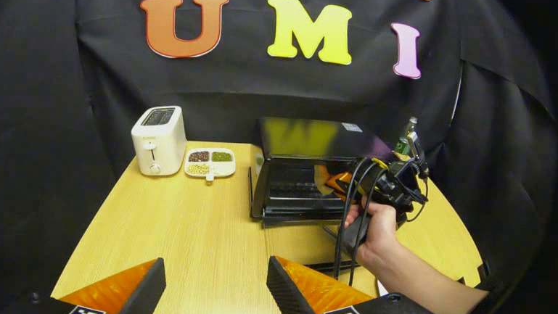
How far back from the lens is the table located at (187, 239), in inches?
16.1 in
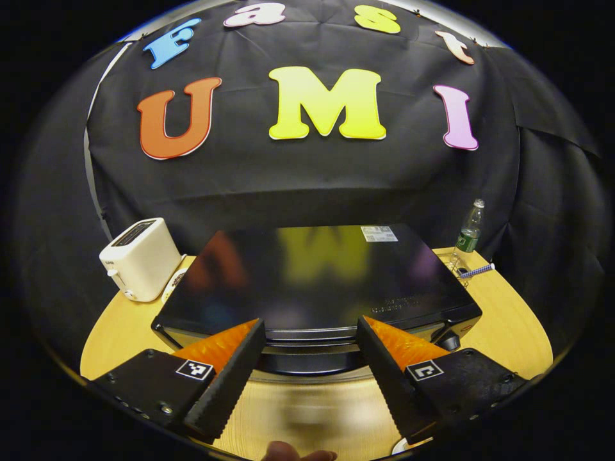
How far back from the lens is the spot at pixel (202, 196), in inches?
19.6 in
